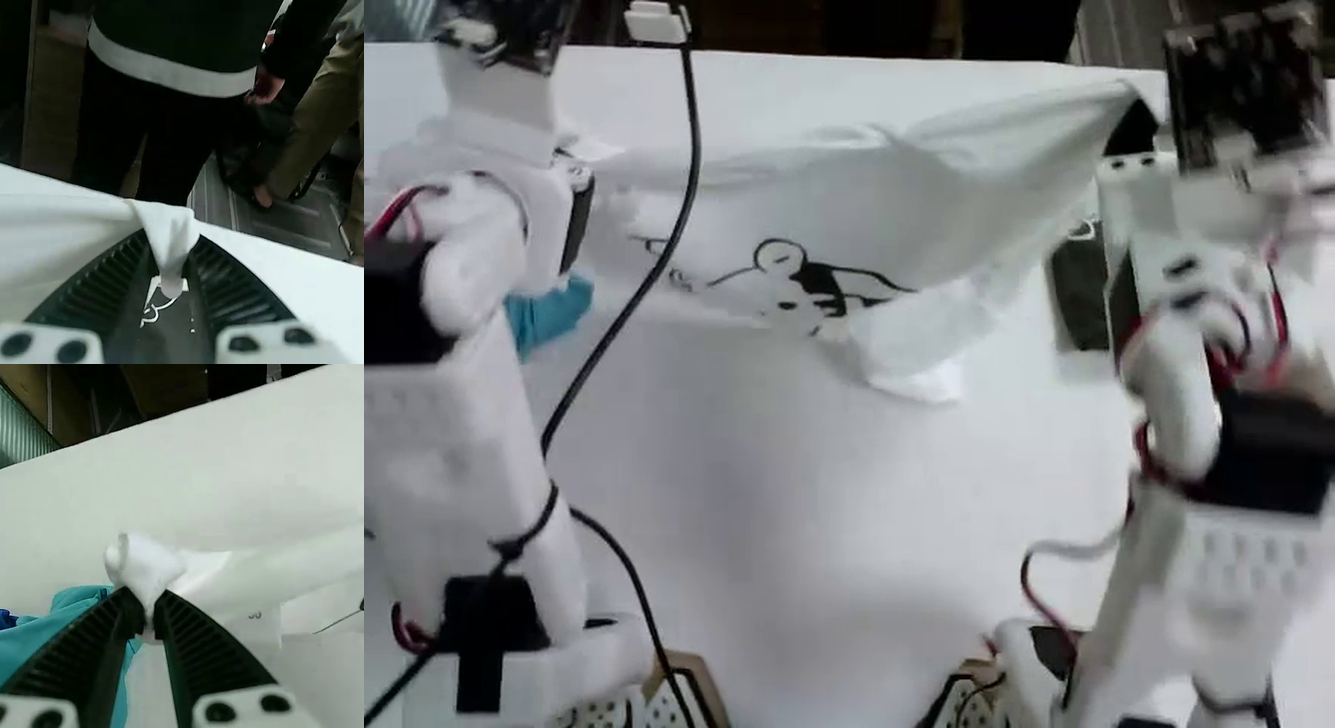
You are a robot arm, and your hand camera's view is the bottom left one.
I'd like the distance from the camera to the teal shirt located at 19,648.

33.7cm

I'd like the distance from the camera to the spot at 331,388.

45.0cm

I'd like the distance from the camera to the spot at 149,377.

123.6cm

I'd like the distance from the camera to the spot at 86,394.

158.6cm

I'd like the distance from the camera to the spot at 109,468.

47.4cm

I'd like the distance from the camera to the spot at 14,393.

103.6cm

